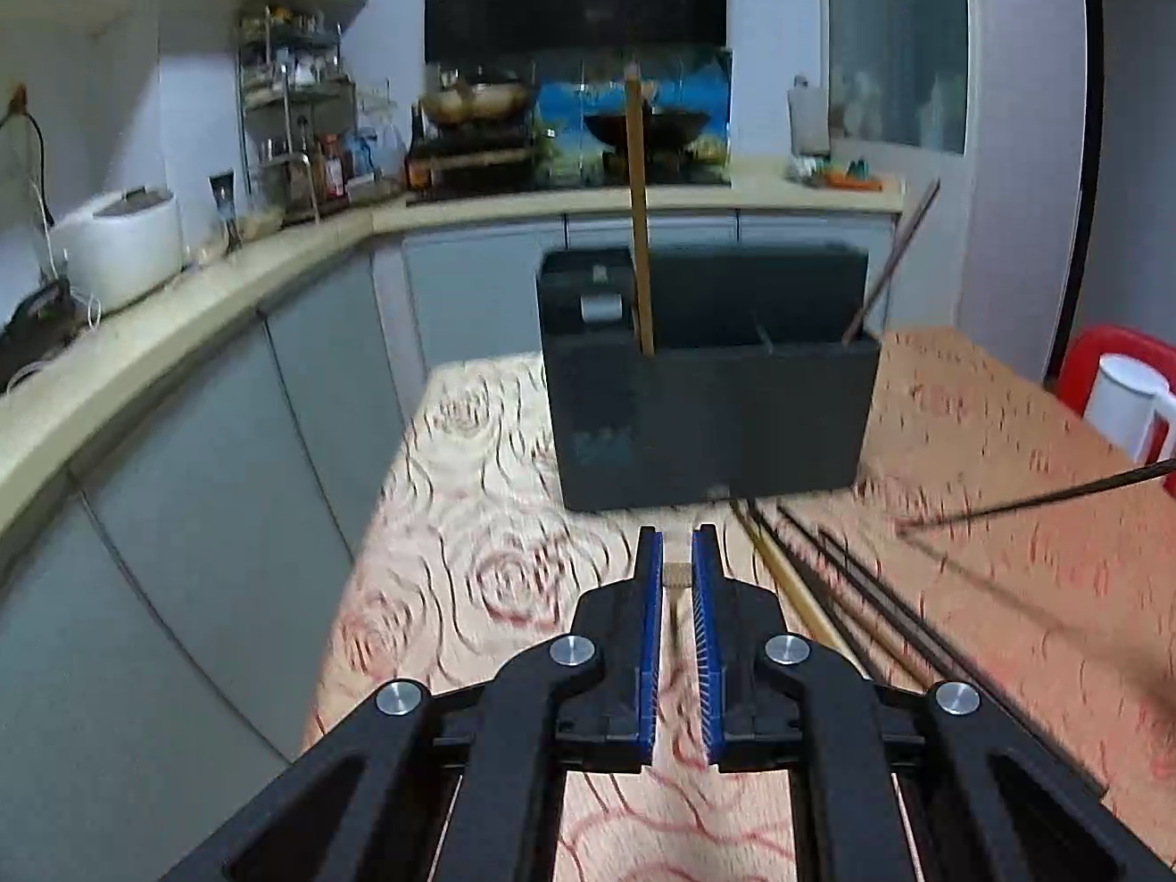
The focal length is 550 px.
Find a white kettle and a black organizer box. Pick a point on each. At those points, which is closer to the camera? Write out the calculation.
White kettle: at (1133, 395), depth ≈ 58.8 cm
Black organizer box: at (751, 400), depth ≈ 33.2 cm
Compare the depths: 33.2 < 58.8
Answer: black organizer box
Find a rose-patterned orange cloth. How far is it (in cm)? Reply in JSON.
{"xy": [1104, 609], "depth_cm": 25.4}
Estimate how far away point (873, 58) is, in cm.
113.4
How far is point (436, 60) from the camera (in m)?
1.20
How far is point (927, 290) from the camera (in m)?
1.06
